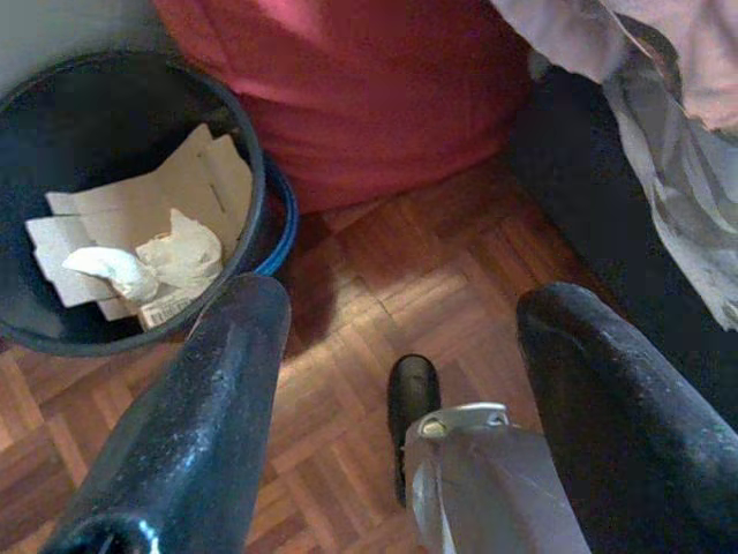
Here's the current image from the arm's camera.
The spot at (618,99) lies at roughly 422 mm from the camera.
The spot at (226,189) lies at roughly 520 mm from the camera.
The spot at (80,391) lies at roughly 669 mm from the camera.
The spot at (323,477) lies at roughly 617 mm from the camera.
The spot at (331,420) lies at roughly 632 mm from the camera.
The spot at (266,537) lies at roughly 605 mm from the camera.
